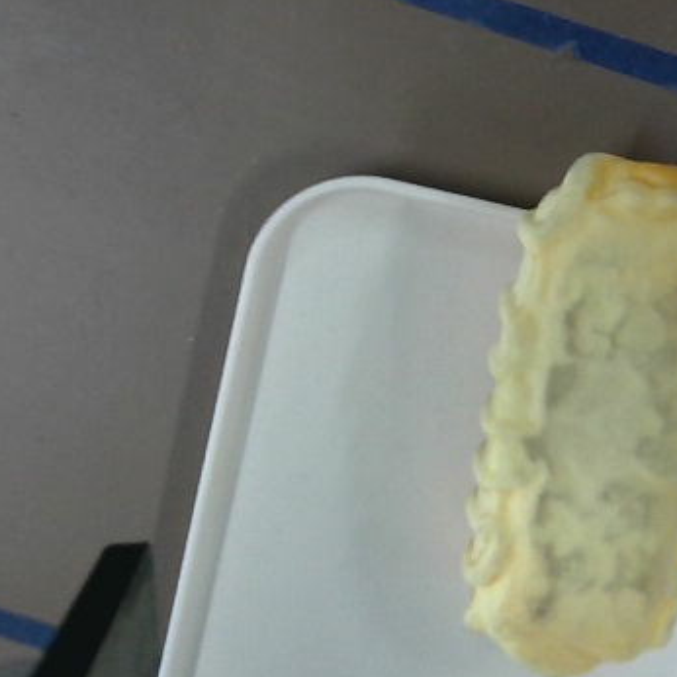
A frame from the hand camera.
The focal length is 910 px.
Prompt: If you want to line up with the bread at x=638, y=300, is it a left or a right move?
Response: Right.

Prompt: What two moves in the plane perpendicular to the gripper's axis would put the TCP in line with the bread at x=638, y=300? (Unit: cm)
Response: 5.9 cm right, 3.2 cm up.

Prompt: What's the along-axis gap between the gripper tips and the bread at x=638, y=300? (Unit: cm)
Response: 7.6 cm.

